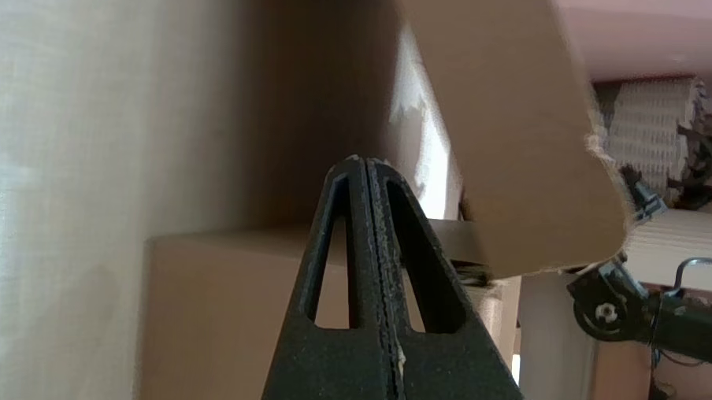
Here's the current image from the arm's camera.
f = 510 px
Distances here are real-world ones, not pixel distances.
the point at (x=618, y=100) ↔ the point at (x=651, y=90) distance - 0.056 m
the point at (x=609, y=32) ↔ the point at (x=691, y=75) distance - 0.229 m
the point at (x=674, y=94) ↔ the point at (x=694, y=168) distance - 0.157 m
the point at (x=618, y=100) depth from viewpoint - 1.022 m
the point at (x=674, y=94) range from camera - 0.958 m
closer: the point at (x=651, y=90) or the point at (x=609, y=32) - the point at (x=609, y=32)
